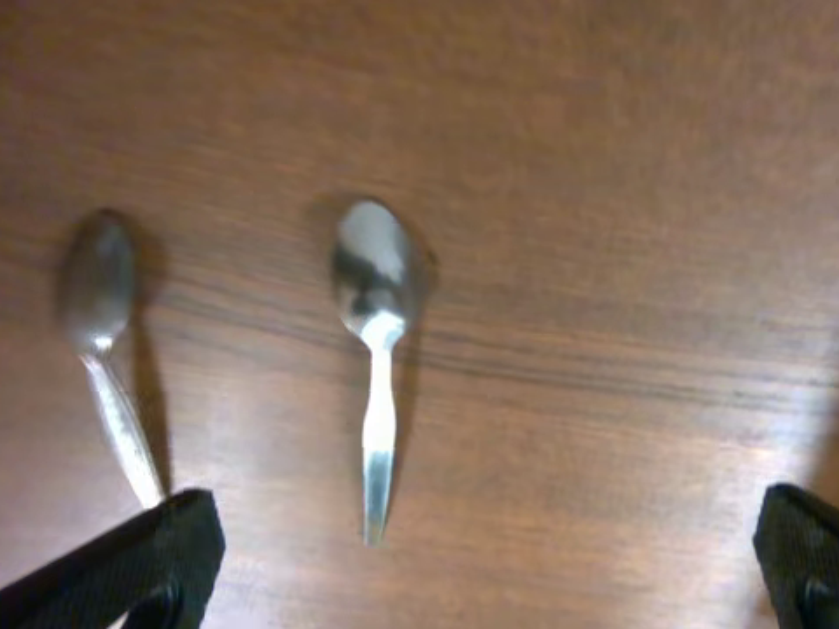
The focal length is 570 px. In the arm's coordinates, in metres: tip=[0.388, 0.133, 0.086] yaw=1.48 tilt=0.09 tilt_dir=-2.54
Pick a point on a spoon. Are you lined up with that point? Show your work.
Spoon: at (97, 271)
Where the gripper would land: (507, 307)
Gap right in the image ≈ -0.130 m
Gap up in the image ≈ 0.010 m
Image right, in the arm's axes = (cos(yaw), sin(yaw)) = (cos(1.48), sin(1.48)) = (0.091, 0.996)
Image up, in the arm's axes = (-sin(yaw), cos(yaw)) = (-0.996, 0.091)
Move = gap right × image right + gap up × image up = -0.130 × (0.091, 0.996) + 0.010 × (-0.996, 0.091) = (-0.022, -0.129) m
Goal = tip + move = (0.388, 0.133) + (-0.022, -0.129) = (0.366, 0.004) m
Length of the move = √((-0.022)² + (-0.129)²) = 0.131 m
Lined up (within 0.02 m)? 0.131 ≥ 0.02, so no
